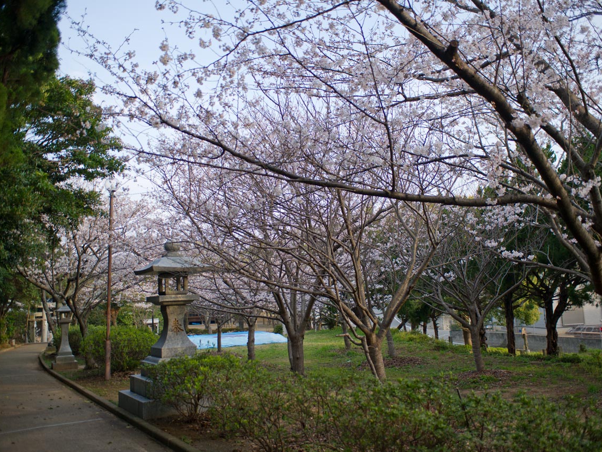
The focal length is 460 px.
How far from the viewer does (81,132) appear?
4.66m

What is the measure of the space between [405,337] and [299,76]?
18678 mm

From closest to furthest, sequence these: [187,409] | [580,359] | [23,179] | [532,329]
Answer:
1. [187,409]
2. [23,179]
3. [580,359]
4. [532,329]

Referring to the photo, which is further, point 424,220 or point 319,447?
point 424,220

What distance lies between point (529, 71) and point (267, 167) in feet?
9.28

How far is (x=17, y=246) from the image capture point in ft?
35.6

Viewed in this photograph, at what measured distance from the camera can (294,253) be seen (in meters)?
5.91

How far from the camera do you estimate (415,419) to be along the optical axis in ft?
10.9

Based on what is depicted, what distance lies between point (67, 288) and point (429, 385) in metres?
15.3

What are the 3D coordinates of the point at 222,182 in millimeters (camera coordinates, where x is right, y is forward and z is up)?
(-1119, 6584, 619)

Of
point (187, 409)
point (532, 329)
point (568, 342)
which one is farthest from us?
point (532, 329)

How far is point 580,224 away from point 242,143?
132 inches

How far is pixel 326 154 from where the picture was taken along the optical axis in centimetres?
555

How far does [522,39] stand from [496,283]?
983 cm

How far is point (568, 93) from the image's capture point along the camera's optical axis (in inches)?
157

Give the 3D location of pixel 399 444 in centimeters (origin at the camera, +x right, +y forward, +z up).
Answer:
(74, 343, -164)

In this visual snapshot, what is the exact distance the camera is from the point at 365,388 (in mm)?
4261

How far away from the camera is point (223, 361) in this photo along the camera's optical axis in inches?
257

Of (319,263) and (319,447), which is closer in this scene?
(319,447)

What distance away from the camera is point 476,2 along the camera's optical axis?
499 centimetres

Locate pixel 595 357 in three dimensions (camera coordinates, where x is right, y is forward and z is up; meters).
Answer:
(8.09, 12.44, -3.60)

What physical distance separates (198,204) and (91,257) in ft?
41.5
